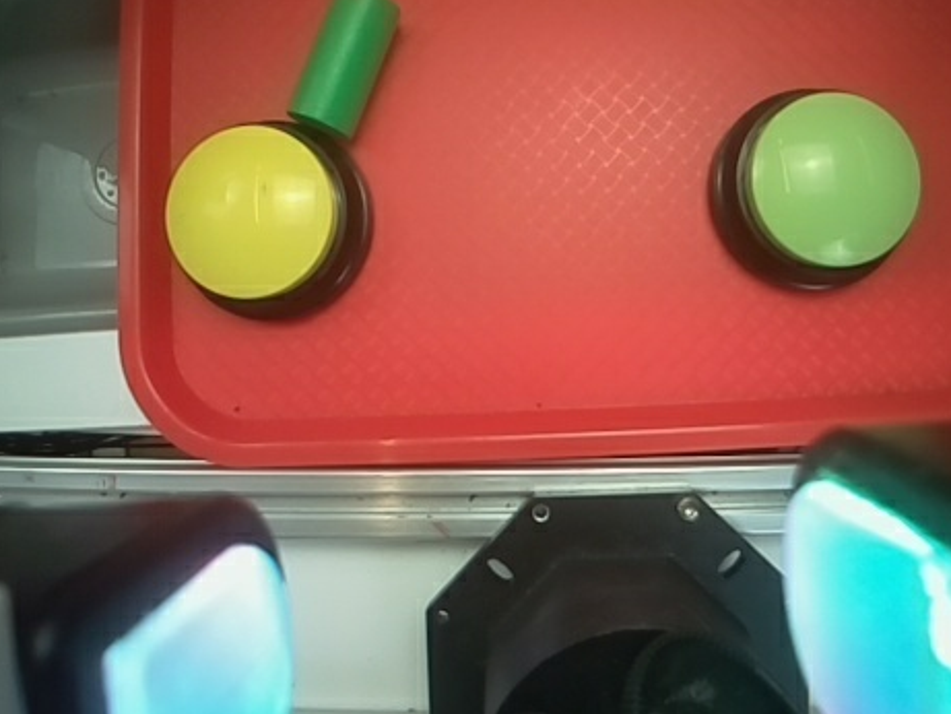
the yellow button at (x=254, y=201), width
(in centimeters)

~7.3 centimeters.

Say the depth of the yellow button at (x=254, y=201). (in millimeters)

~280 millimeters.

